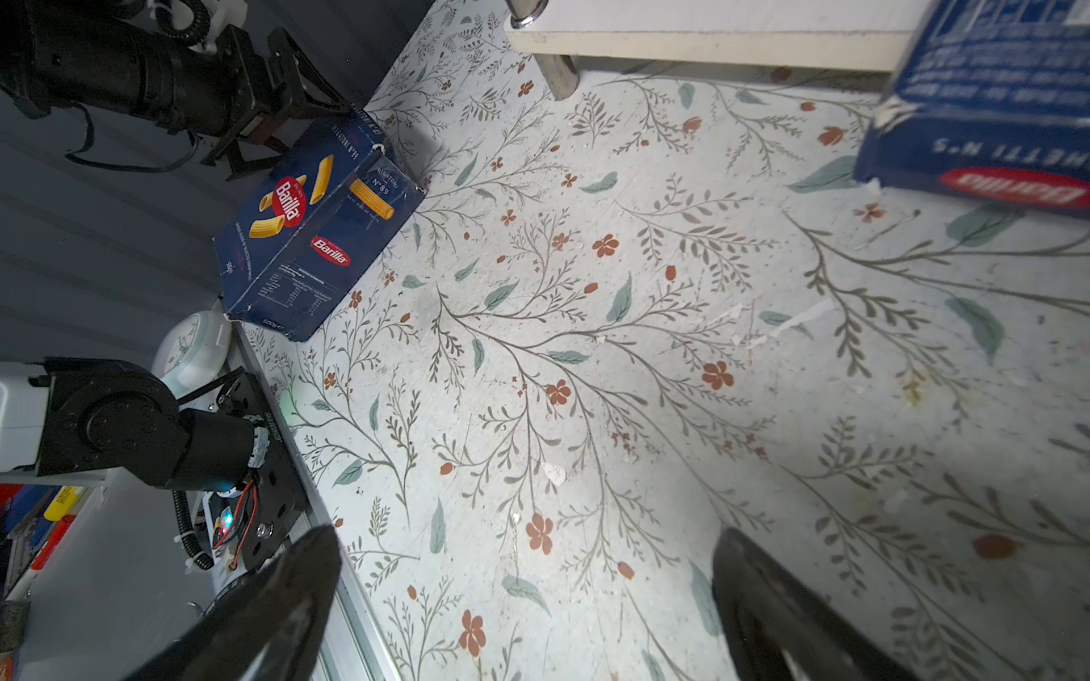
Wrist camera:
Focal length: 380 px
[request] 290 millimetres of clearance, enough for the box at (335,202)? Reply YES or NO.
[reply] YES
[request] How much does the box at (335,202) measure along its longest side (mm)?
[reply] Around 200 millimetres, longest side.
[request] Which is farther out, the box at (335,202) or the white shelf board?
[reply] The farther one is the box.
[request] Estimate the real-world distance between the white shelf board at (823,34) and the box at (335,202). In mm, please.
[reply] Somewhere around 337 millimetres.
